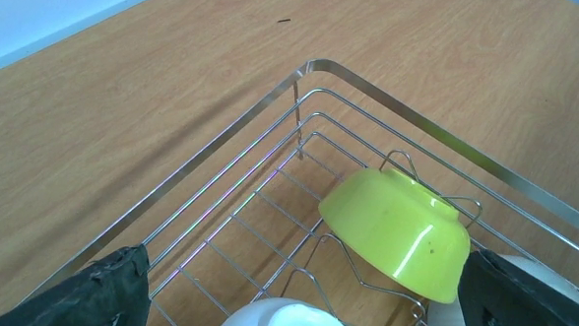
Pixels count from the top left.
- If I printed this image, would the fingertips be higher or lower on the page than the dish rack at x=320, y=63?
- Lower
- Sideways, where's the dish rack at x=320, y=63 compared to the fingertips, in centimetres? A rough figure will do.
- Right by 1 centimetre
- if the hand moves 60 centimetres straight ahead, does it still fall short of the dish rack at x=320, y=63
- No
